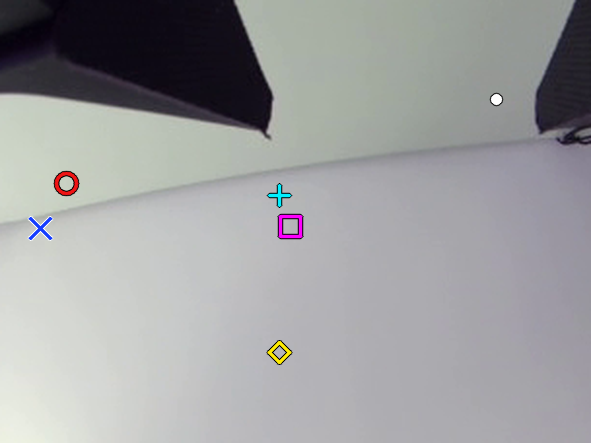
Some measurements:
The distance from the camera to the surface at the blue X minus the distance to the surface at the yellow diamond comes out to 14 cm.
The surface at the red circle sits 72 cm from the camera.
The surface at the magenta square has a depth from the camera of 80 cm.
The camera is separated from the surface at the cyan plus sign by 81 cm.
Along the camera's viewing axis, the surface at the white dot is 57 cm out.
